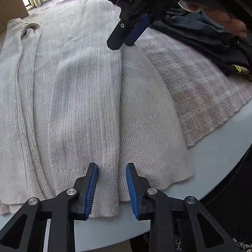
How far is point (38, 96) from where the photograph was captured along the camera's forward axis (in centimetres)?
14.3

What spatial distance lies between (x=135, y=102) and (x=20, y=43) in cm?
28.4

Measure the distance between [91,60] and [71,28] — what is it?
12.4 centimetres

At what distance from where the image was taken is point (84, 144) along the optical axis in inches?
4.82

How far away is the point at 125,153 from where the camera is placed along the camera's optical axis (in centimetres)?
12.9

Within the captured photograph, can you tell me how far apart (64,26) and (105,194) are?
0.31m

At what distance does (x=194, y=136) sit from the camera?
0.15m

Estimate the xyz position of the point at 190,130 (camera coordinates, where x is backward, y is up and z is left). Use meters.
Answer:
(-0.149, -0.004, -0.080)

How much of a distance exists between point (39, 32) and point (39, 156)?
0.921 ft

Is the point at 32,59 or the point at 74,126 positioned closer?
the point at 74,126

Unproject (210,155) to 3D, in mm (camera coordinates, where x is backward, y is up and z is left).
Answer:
(-143, -37, -112)

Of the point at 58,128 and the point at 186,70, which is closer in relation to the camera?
the point at 58,128

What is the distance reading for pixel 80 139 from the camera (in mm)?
123

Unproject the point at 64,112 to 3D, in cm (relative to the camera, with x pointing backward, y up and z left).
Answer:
(-13.1, 1.5, 6.7)

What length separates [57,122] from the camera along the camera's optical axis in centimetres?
12.9

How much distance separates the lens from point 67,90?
0.14 meters

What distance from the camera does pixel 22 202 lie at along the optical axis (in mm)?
104

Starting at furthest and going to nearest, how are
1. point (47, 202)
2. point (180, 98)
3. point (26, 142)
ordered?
1. point (180, 98)
2. point (26, 142)
3. point (47, 202)

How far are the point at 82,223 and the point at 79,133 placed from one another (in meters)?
0.10

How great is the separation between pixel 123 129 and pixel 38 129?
0.338ft

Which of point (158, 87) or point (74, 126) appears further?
point (158, 87)

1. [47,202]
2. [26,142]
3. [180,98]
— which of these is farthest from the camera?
[180,98]

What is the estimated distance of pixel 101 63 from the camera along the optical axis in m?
0.15
